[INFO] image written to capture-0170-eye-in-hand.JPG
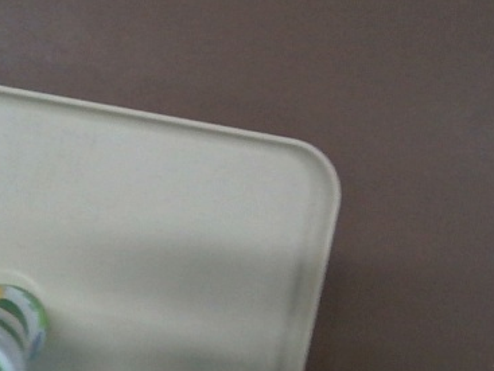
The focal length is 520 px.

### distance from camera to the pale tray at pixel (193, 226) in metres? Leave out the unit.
0.309

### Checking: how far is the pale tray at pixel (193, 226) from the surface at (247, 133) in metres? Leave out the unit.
0.063

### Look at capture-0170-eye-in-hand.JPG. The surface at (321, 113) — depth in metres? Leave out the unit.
0.321

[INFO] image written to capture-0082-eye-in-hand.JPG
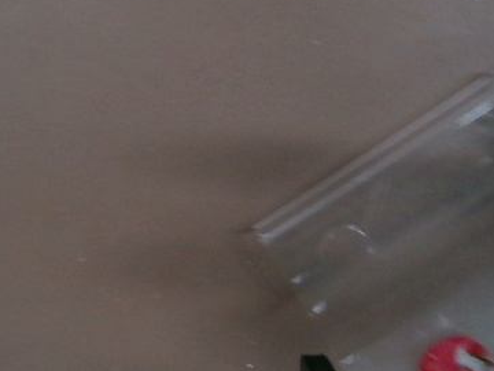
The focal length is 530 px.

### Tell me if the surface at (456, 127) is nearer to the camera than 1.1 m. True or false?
true

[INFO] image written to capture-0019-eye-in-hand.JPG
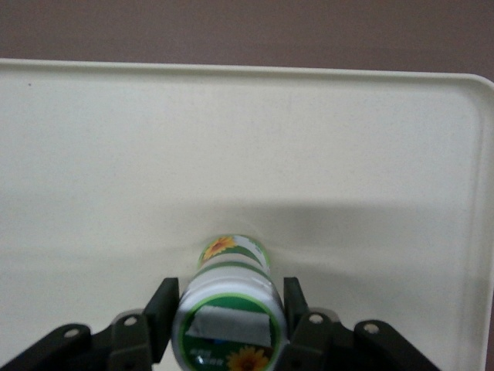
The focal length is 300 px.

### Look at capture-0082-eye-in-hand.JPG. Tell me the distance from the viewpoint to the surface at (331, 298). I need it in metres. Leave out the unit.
0.464

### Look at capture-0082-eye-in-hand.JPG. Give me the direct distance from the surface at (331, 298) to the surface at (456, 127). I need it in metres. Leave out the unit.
0.173

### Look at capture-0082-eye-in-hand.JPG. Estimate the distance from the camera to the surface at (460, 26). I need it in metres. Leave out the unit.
0.425

